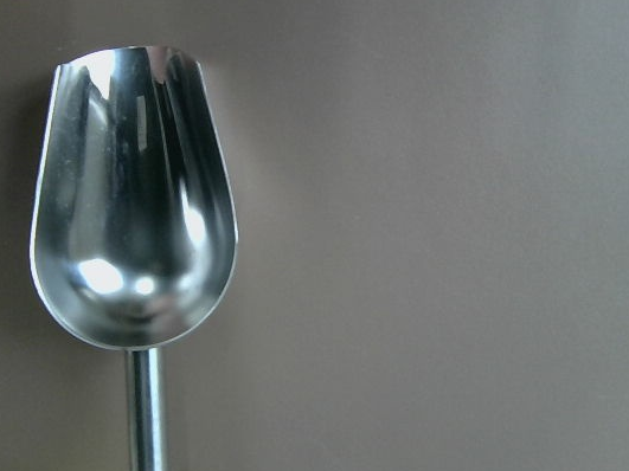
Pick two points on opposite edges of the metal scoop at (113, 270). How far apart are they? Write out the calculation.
Real size ≈ 9.1 cm
Endpoints: (30, 260), (228, 286)
Apparent size = √((228 − 30)² + (286 − 260)²) = 200 px
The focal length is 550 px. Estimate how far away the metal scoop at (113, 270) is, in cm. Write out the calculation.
Distance from the camera = focal length × real size ÷ apparent size = 550 × 9.1 ÷ 200 = 25.0 cm
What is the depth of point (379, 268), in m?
0.286
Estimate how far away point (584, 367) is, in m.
0.294
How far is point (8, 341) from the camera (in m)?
0.295
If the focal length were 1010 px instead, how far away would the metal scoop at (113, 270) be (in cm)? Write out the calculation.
Distance from the camera = focal length × real size ÷ apparent size = 1010 × 9.1 ÷ 200 = 46.0 cm
